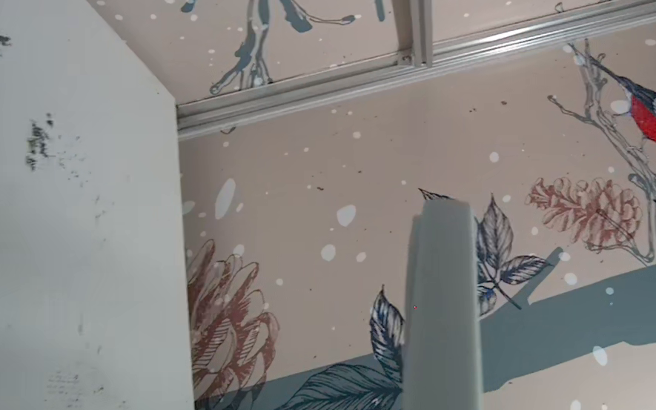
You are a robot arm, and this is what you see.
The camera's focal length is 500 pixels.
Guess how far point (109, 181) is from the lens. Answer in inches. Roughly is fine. 25 inches
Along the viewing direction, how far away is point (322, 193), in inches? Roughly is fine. 32 inches
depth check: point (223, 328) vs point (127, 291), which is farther point (223, 328)
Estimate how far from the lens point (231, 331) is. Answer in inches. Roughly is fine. 31 inches
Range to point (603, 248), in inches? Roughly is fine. 27 inches
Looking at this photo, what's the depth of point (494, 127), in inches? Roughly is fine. 31 inches
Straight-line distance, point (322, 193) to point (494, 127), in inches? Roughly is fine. 12 inches
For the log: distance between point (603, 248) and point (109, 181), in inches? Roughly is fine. 26 inches
